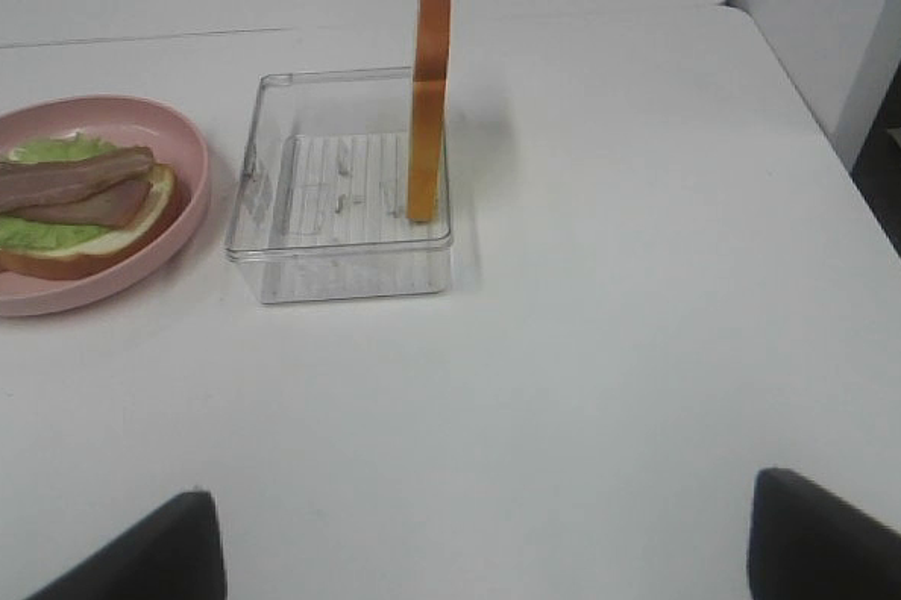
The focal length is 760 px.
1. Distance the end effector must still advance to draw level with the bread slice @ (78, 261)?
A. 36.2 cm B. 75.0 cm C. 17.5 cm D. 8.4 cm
A
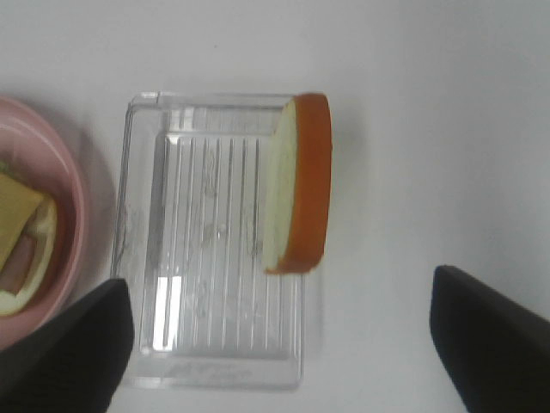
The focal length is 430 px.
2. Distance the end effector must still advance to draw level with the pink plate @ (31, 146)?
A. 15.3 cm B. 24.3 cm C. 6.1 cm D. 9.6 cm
B
